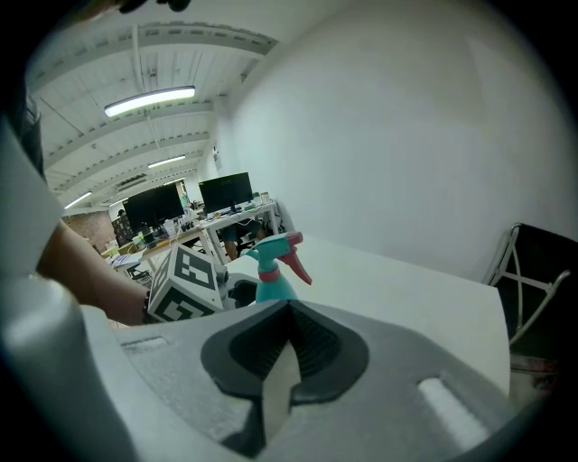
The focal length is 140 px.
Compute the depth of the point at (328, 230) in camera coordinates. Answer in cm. 139
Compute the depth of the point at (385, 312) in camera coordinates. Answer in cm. 22
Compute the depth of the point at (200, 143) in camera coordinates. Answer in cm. 332
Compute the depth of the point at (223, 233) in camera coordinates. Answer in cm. 160
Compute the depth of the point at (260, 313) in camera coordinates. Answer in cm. 8
